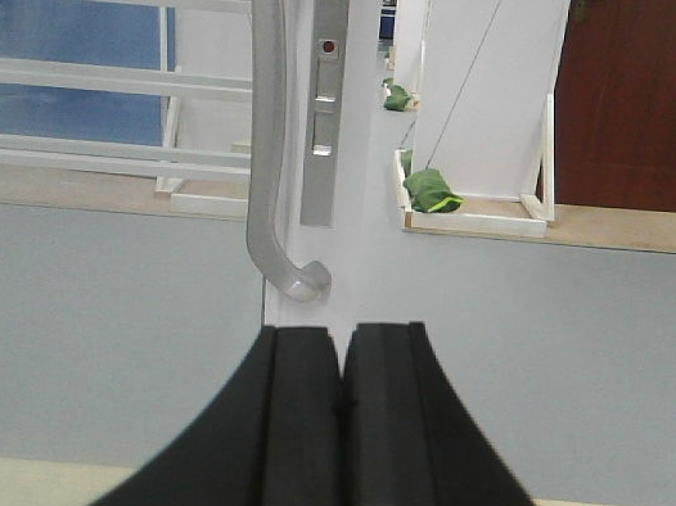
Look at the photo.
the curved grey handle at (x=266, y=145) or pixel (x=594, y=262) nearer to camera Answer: curved grey handle at (x=266, y=145)
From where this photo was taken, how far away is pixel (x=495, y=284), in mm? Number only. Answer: 2328
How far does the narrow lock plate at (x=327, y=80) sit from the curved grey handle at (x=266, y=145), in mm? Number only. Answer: 71
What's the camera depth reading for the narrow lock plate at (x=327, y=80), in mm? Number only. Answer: 465
